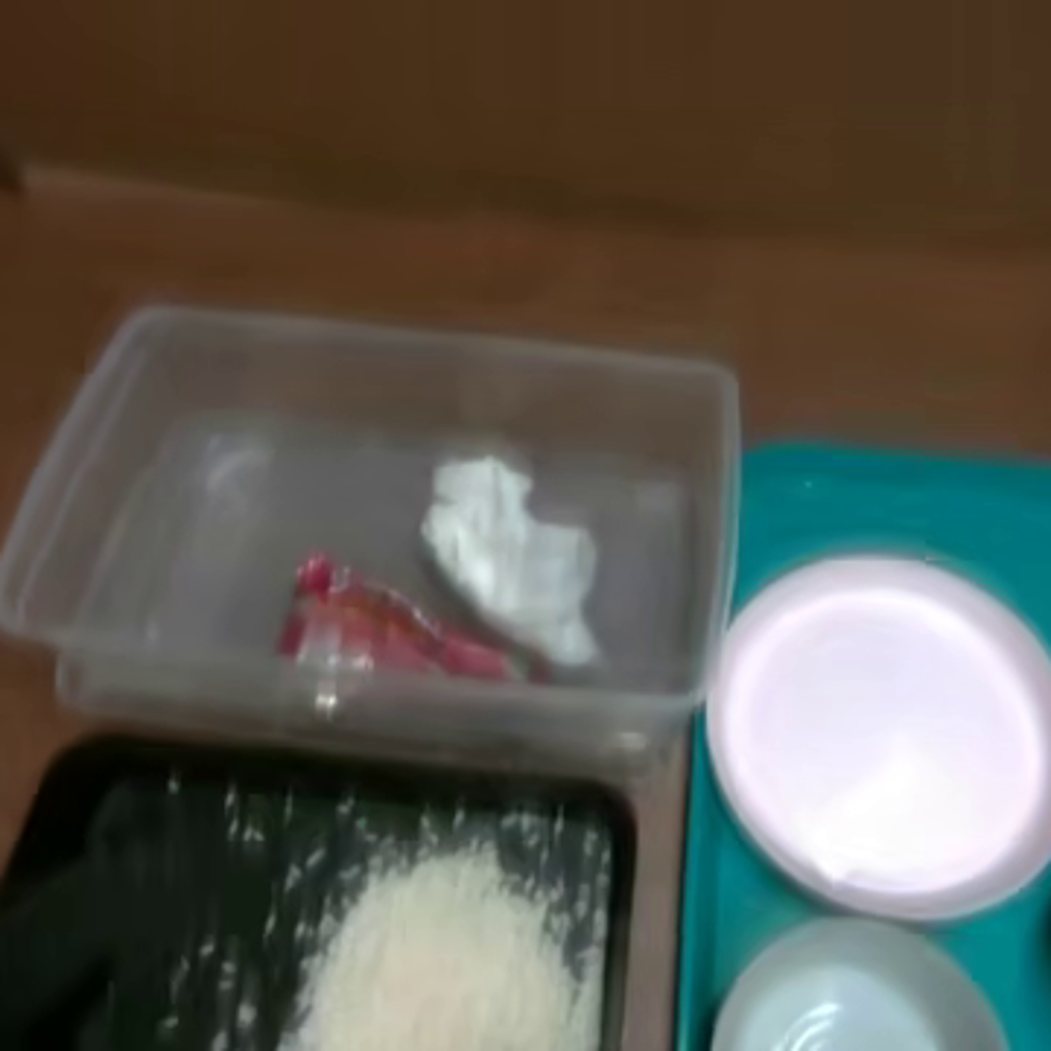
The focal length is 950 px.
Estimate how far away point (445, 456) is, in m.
0.554
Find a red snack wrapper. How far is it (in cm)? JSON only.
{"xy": [357, 626], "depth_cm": 46.8}
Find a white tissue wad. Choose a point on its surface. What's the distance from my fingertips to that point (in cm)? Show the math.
Where the fingertips would meet: pixel (638, 865), depth ≈ 9.5 cm
White tissue wad: pixel (512, 559), depth ≈ 47.5 cm
Forward = object depth - fingertip depth = 47.5 - 9.5 = 38.0 cm
Right of the fingertips ≈ -6.7 cm
Down from the fingertips ≈ -1.9 cm
Distance = √(forward² + right² + down²) = √(38.0² + (-6.7)² + (-1.9)²) = 38.6 cm
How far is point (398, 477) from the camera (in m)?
0.549
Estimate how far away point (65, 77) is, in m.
0.624
